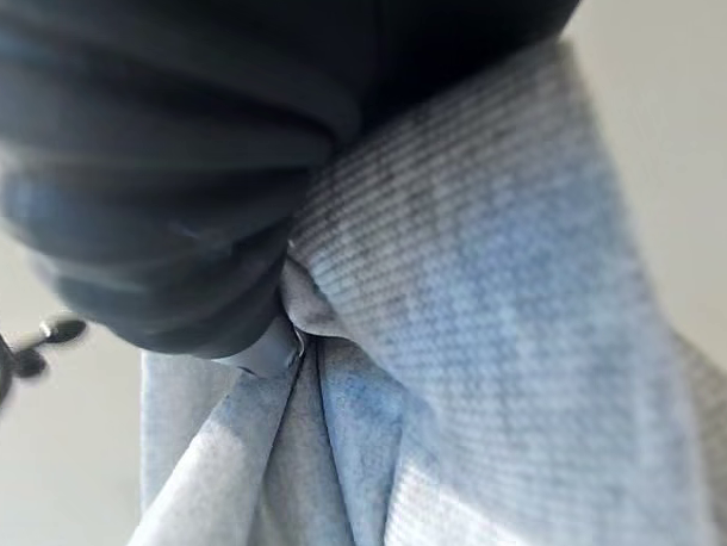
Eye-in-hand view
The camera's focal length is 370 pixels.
The actual distance between point (497, 240) and point (521, 304) is close to 0.013 m.
Along the camera's viewing axis, point (521, 304) is 0.073 m out.
The distance between the lens and point (488, 410) is 0.078 m.
